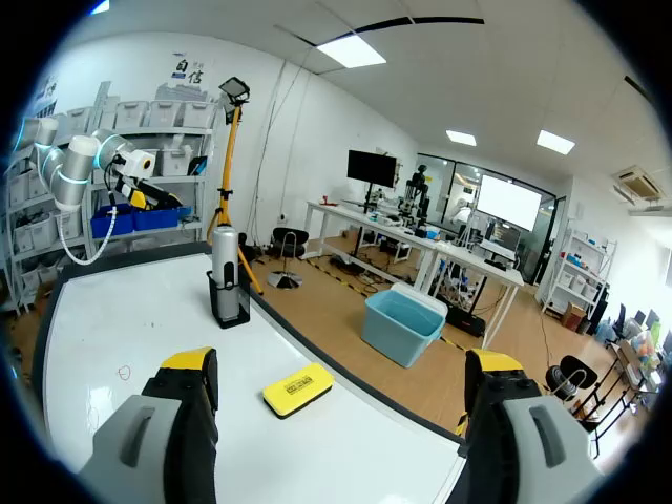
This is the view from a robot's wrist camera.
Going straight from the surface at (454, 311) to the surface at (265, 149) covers 2.91m.
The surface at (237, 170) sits 2.28m from the camera.
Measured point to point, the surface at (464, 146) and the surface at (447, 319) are 4.32m apart.
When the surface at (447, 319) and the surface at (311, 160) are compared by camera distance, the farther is the surface at (311, 160).
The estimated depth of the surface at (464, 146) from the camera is 4.17m.
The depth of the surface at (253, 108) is 2.08m.
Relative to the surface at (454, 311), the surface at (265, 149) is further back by 0.35m.
